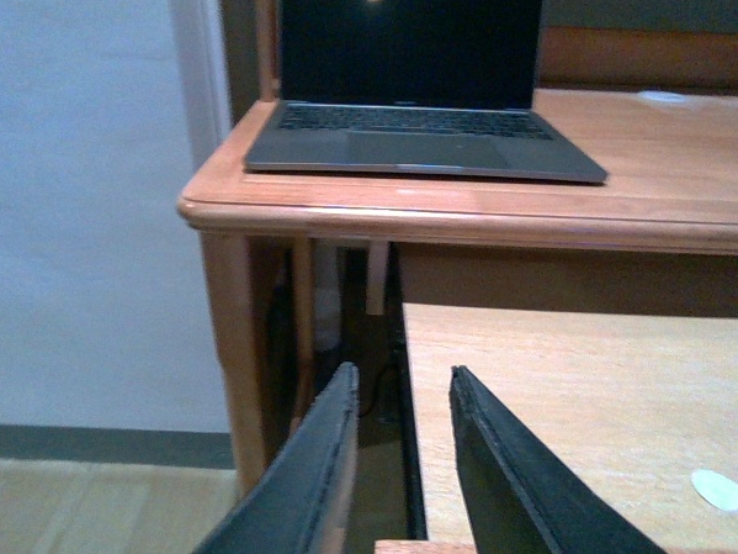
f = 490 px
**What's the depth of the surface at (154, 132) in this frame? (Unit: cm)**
60.9 cm.

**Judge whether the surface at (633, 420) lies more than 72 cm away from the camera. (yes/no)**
No.

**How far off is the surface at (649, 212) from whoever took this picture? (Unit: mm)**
360 mm.

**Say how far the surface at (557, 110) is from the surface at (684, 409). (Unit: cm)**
42.0 cm.

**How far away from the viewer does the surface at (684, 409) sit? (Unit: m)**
0.306 m.

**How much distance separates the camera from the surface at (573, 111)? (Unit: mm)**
607 mm.

